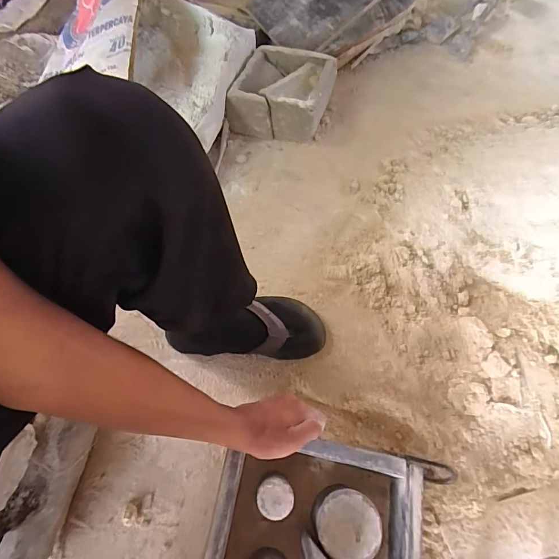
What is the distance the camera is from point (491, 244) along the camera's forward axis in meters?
0.66

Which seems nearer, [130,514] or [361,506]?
[361,506]

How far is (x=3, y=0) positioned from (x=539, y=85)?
4.660 feet

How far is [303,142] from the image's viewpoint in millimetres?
843

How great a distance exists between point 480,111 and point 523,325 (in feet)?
1.72

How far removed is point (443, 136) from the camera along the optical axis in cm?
86.3

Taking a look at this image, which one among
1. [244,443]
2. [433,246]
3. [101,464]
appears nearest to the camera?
[244,443]

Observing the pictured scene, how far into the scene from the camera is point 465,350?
631 millimetres

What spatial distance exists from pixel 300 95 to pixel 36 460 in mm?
785

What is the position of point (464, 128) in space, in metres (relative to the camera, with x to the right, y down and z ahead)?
(0.410, -0.338, 0.870)

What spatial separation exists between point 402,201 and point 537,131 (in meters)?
0.36

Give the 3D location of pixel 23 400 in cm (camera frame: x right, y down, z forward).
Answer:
(-18.2, 8.6, 26.5)

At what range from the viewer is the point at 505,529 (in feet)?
1.78

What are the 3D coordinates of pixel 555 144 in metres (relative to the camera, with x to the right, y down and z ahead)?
(0.526, -0.261, 0.758)

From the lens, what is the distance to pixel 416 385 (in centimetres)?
63.7

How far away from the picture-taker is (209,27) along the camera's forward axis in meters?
0.85

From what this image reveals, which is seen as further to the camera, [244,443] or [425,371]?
[425,371]

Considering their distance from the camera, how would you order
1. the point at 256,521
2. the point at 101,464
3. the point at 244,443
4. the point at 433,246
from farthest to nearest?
the point at 433,246
the point at 101,464
the point at 256,521
the point at 244,443

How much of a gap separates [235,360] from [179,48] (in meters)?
0.75

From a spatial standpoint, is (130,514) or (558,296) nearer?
(130,514)

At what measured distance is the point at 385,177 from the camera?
0.78m

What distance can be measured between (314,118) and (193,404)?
63.9 centimetres

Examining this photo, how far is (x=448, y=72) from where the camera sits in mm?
965
